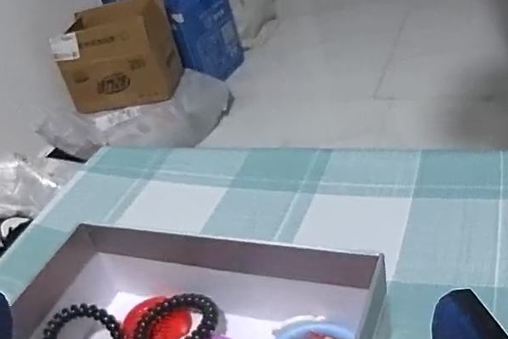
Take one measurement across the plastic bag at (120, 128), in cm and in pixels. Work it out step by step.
Physical span ≈ 45.7 cm
Endpoints: (59, 148), (230, 95)
Span in pixels = sqrt((230 - 59)^2 + (148 - 95)^2) = 179 px
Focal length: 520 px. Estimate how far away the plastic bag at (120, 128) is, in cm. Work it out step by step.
Depth = focal length * physical span / span in pixels = 520 * 45.7 / 179 = 132.8 cm
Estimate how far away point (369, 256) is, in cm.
22.3
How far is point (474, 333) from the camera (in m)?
0.084
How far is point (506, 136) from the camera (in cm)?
98.6
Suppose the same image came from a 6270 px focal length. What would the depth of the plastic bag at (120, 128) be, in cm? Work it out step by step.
Depth = focal length * physical span / span in pixels = 6270 * 45.7 / 179 = 1600.8 cm
